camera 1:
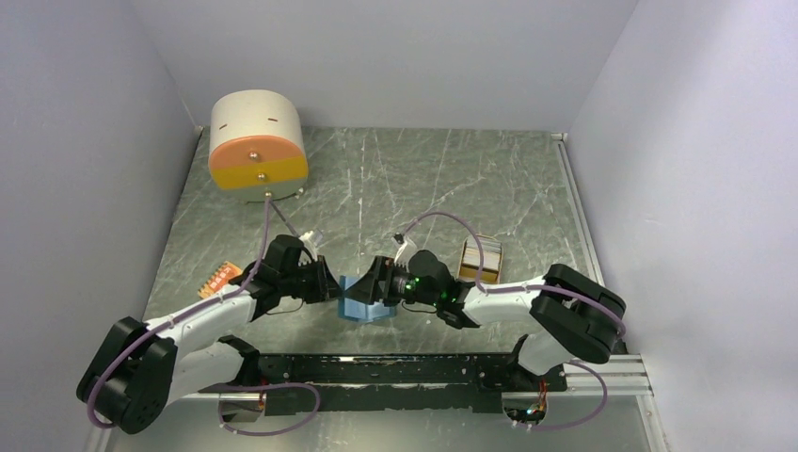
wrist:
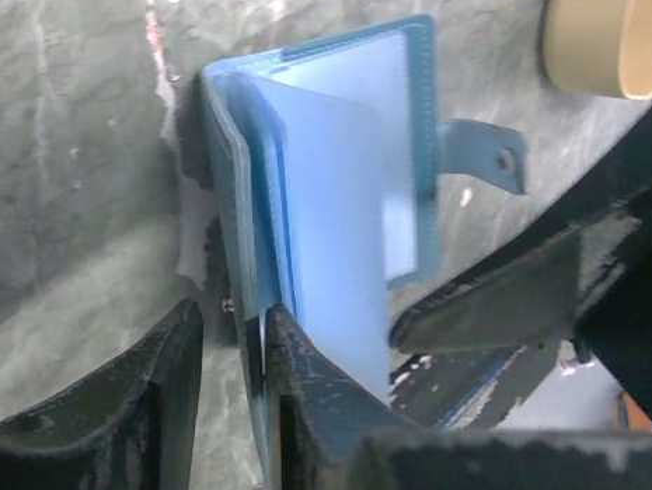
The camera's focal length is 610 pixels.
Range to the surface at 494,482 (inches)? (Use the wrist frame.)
Approximately 1.3 in.

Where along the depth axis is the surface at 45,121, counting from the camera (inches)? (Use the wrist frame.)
The depth is 5.7 in.

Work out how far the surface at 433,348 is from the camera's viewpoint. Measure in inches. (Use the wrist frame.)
6.8 in.

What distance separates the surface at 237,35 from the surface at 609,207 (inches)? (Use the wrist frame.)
approx 4.5 in

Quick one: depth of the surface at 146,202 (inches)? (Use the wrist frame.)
Estimated at 6.9 in.

